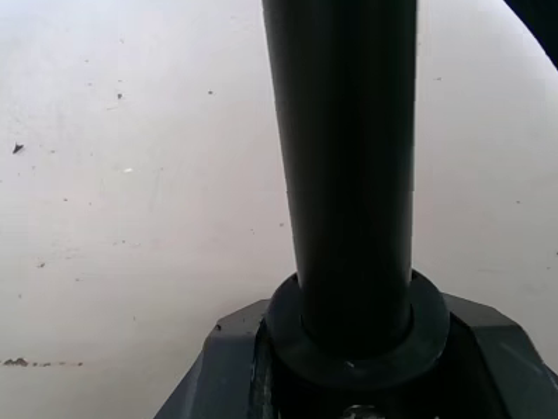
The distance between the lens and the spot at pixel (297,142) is 63 mm.
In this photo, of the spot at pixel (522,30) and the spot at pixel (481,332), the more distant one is the spot at pixel (522,30).
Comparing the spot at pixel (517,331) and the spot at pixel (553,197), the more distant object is the spot at pixel (553,197).
